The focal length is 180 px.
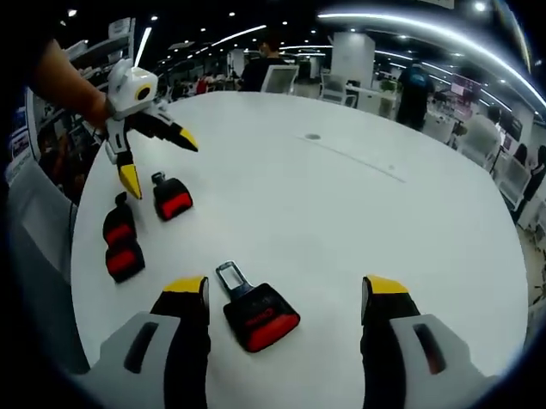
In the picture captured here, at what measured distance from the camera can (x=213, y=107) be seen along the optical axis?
0.911 metres

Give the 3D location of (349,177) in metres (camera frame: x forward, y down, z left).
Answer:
(0.321, -0.051, -0.144)

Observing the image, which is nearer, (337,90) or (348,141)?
(348,141)

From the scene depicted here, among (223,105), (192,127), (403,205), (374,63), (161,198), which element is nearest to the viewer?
(161,198)

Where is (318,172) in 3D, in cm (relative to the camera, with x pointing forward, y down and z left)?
(33.2, -6.1, -8.5)

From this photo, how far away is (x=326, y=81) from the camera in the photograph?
2489 millimetres

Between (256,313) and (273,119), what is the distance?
0.647m

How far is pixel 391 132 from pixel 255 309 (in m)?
0.811

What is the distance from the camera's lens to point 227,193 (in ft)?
0.929

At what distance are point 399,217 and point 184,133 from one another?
14.33 inches

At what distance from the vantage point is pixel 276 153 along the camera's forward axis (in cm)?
39.5

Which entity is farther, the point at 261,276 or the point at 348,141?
the point at 348,141

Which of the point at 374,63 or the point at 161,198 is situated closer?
the point at 161,198

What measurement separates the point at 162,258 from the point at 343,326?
8.30 inches

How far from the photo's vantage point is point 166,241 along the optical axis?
8.15 inches

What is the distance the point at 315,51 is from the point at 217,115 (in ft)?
18.645

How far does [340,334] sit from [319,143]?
0.427 m

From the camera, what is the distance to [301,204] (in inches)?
10.32

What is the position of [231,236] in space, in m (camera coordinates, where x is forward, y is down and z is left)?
(0.217, 0.039, 0.051)

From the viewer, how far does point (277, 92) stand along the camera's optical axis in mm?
1446

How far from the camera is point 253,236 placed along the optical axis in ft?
0.711

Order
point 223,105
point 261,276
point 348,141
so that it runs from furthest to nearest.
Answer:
point 223,105 > point 348,141 > point 261,276

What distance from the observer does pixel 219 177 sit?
321 mm
